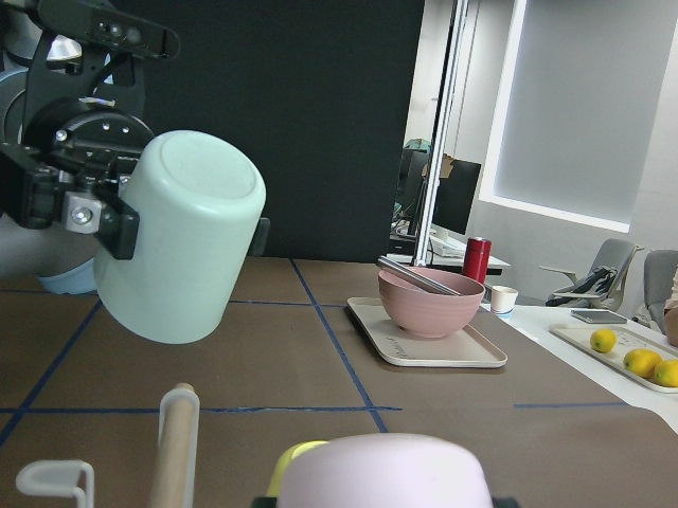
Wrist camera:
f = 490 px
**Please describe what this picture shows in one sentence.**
A robotic gripper holds an upturned pale green cup above a brown tabletop marked with blue lines, with a pink bowl on a tray and a second tray of yellow fruit farther away.

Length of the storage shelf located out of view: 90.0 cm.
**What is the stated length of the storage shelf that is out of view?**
The stated length of the storage shelf is 90.0 cm.

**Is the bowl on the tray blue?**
No, it is pink.

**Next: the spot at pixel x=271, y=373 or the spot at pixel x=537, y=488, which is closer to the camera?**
spot at pixel x=537, y=488

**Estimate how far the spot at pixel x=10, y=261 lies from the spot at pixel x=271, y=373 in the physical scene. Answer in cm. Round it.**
41

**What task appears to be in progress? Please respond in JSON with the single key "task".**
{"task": "handling a pale green cup with a robotic gripper above a table"}

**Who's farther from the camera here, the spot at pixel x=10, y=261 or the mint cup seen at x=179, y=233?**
spot at pixel x=10, y=261

